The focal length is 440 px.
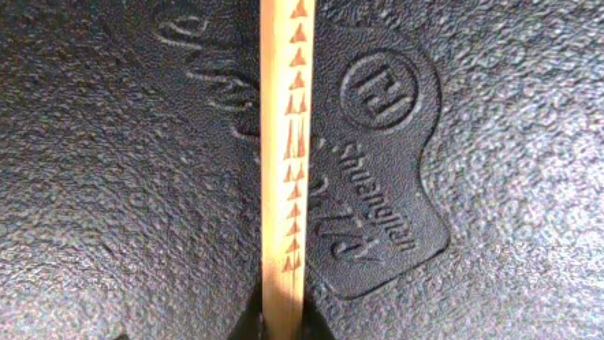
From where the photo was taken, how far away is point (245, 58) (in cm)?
7.3

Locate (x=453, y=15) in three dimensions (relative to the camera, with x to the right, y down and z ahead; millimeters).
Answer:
(24, -25, 73)

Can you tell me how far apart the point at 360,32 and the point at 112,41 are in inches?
1.60

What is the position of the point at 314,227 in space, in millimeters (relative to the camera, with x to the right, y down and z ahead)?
(2, 11, 88)

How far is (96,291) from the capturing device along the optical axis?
3.59 inches

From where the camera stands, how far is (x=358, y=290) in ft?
0.31

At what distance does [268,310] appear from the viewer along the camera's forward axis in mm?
84

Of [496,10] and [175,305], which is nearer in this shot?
[496,10]

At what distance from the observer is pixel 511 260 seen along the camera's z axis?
94mm

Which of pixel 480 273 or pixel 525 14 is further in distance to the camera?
pixel 480 273

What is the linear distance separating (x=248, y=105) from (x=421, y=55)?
3.0cm

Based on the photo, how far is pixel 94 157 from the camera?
0.258 ft

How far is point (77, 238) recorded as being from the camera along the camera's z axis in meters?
0.09

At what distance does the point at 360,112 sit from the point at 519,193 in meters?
0.04

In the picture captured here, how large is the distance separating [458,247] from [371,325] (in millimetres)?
26

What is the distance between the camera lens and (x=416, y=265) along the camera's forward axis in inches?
3.67

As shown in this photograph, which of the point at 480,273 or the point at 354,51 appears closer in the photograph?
the point at 354,51

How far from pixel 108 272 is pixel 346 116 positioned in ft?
0.19

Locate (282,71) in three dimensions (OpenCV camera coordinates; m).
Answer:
(-0.003, -0.016, 0.070)

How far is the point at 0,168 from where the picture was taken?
0.257 feet
